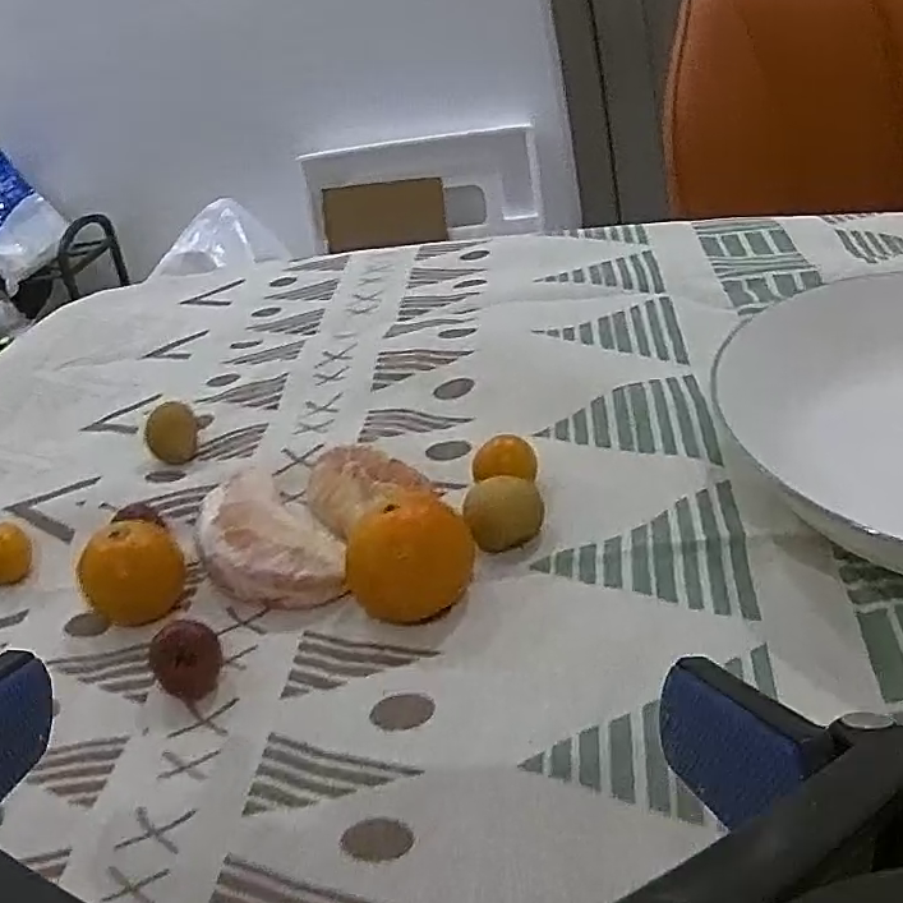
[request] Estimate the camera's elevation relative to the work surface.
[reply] 20.3 cm
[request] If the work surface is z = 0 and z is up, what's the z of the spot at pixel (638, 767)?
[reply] 0.0 cm
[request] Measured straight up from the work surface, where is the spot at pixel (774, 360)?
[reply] 2.5 cm
